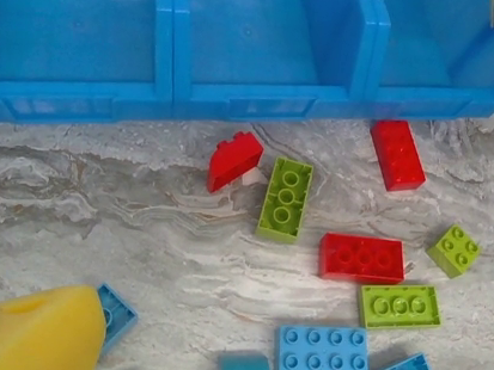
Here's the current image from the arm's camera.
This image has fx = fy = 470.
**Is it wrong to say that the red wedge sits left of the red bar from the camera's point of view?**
no

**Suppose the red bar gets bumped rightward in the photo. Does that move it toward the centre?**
no

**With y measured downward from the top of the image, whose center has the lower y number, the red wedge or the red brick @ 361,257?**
the red wedge

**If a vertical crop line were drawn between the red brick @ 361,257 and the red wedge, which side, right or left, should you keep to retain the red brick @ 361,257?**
right

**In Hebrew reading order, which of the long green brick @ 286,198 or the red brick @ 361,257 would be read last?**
the long green brick

